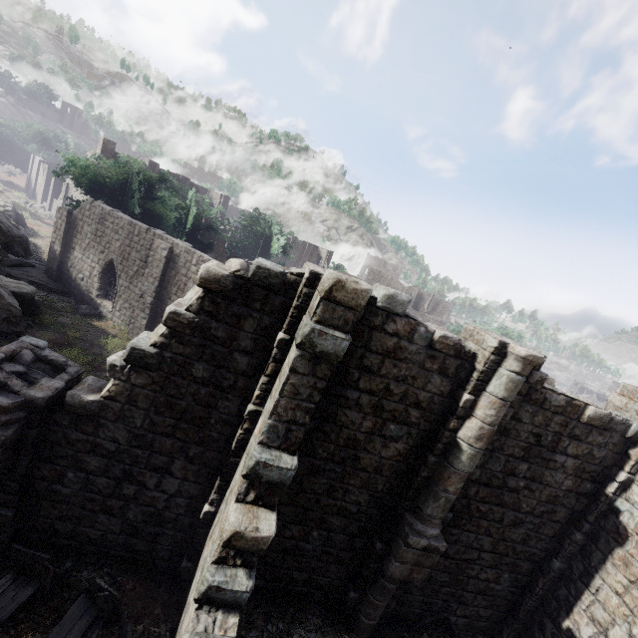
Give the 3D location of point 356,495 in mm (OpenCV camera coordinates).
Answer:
(910, 4307, 7766)

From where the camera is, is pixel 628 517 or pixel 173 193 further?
pixel 173 193

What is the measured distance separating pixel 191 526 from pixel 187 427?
2.67 m

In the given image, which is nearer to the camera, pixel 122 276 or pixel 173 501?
pixel 173 501

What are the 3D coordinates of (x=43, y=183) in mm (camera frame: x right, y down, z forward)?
(-41421, -20299, 47938)

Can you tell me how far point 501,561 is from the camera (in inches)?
344

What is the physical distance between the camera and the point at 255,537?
5207mm

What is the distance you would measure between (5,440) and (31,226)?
143 feet

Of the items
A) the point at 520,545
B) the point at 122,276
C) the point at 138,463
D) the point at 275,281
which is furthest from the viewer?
the point at 122,276

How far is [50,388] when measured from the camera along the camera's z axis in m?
6.36

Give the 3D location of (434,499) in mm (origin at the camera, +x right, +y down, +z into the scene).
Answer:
(2627, 4128, 7277)

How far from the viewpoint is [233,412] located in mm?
6887

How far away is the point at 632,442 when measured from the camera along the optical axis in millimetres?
8039

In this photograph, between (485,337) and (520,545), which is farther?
(520,545)

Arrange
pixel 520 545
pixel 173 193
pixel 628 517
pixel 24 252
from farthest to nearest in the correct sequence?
pixel 173 193, pixel 24 252, pixel 520 545, pixel 628 517

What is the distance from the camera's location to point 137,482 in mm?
7090

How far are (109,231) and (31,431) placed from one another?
18.0 meters

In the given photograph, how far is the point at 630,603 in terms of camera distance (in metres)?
7.19

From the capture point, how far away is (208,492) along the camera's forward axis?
7340 millimetres

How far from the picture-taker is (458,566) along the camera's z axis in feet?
28.4

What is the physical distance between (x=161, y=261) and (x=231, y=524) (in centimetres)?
1657

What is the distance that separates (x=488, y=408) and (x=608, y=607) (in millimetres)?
5825

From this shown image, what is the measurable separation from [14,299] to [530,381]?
21076mm
